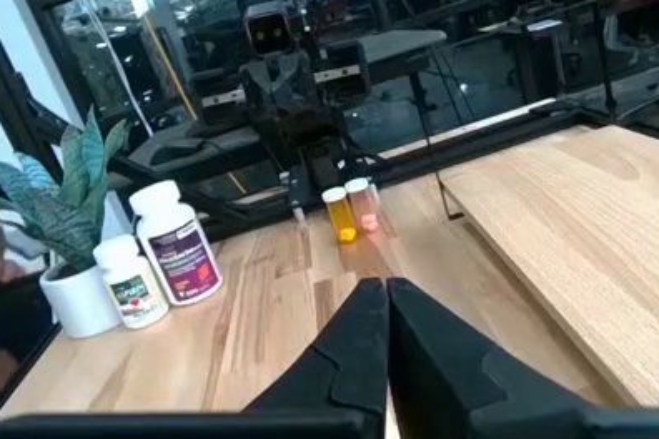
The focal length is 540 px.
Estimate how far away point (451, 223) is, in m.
0.584
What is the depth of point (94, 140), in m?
0.606
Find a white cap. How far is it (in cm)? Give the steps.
Position in the image: (160, 195)
Opposite edges: (132, 207), (177, 187)
Size in the image = √((177 - 132)² + (207 - 187)²) = 49 px
Actual size ≈ 5.1 cm
Distance from the camera = focal length · actual size / size in the image = 540 · 5.1 / 49 = 56.2 cm
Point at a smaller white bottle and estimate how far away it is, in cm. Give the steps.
Position in the image: (127, 278)
Opposite edges: (111, 240), (150, 322)
Size in the image = √((150 - 111)² + (322 - 240)²) = 91 px
Actual size ≈ 9.7 cm
Distance from the camera = focal length · actual size / size in the image = 540 · 9.7 / 91 = 57.6 cm
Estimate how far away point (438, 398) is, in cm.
6.8
